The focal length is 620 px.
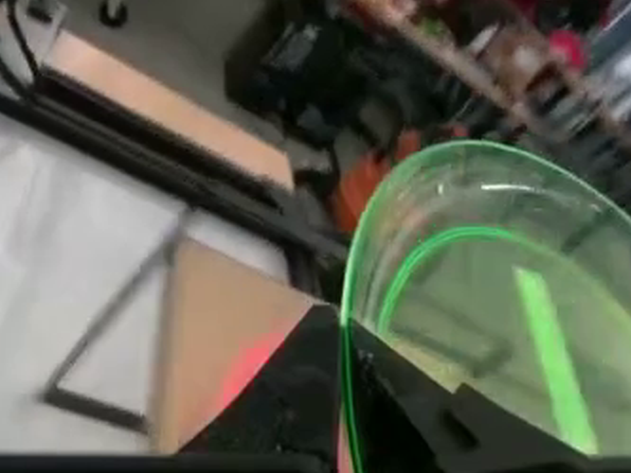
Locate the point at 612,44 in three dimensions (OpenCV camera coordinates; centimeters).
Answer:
(180.6, -117.5, 384.4)

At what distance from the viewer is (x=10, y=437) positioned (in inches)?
12.14

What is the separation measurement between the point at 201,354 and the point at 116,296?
20.8cm

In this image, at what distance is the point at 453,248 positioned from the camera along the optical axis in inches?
6.60

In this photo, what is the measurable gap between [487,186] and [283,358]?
107 mm

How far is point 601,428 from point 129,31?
2.669 metres

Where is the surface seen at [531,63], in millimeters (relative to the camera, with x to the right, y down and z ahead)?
(1118, -905, 3264)

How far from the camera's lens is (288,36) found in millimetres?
2599

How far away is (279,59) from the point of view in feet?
8.578

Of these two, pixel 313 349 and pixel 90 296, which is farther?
pixel 90 296

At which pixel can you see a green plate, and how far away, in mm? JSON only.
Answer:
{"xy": [554, 296], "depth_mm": 174}

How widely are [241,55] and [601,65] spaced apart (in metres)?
2.244

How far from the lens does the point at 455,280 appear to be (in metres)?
0.163

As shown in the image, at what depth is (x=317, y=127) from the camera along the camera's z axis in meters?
2.858

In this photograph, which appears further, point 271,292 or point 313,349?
point 271,292

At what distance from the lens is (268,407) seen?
69 millimetres

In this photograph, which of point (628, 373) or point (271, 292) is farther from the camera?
point (271, 292)

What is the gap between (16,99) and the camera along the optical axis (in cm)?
45.4
